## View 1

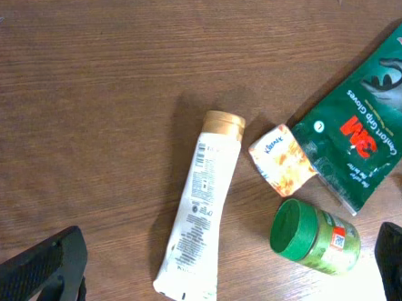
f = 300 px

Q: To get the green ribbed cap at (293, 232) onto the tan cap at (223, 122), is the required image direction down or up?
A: Up.
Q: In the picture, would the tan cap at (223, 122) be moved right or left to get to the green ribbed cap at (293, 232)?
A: Right.
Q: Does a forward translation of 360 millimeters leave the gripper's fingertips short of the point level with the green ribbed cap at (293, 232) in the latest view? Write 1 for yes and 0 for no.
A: 0
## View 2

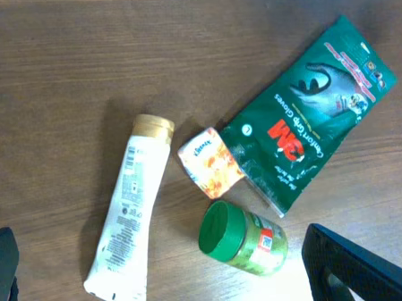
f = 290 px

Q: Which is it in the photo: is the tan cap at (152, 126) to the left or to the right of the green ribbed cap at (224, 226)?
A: Left.
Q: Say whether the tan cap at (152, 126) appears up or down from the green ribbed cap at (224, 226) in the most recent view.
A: Up.
